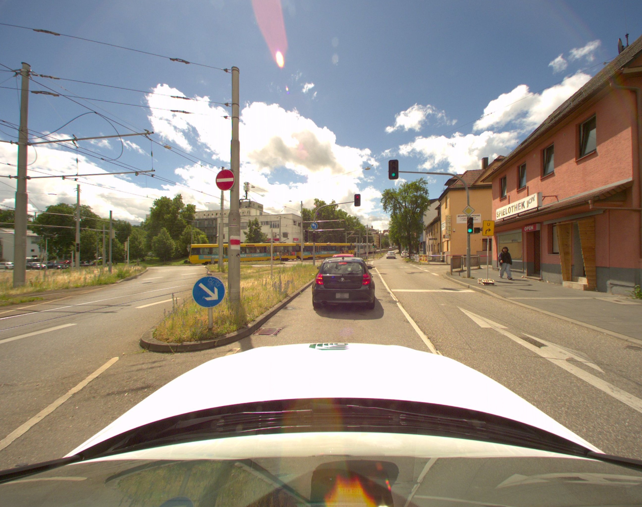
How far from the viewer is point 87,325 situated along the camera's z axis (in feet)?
17.7

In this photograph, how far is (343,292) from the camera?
6.13 m

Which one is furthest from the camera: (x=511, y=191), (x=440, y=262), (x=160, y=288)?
(x=440, y=262)

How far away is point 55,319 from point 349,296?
295 inches

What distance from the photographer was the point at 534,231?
1226 centimetres

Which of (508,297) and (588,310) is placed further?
(508,297)

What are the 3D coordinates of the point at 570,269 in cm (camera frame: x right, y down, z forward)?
(960, 68, 942)

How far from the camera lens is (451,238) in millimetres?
27512

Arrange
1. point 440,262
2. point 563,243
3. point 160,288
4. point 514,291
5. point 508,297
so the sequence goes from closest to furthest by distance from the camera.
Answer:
point 508,297
point 514,291
point 563,243
point 160,288
point 440,262

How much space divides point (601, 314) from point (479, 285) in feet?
14.2

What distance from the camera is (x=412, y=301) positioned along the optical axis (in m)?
7.44

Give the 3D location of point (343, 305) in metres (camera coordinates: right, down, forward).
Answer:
(0.49, 1.47, 6.66)

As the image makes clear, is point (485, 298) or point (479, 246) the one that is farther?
point (479, 246)

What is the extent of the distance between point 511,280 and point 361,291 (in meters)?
9.38

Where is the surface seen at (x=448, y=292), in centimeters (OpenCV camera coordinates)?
(462, 150, 901)

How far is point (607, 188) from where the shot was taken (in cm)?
744

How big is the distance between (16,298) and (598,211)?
21124 millimetres

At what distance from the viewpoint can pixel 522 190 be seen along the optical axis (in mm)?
12851

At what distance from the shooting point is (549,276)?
10.7 meters

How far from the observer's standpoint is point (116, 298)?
8.98 meters

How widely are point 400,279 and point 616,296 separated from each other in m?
7.72

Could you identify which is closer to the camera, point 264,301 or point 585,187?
point 264,301

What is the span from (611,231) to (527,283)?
3.31 meters
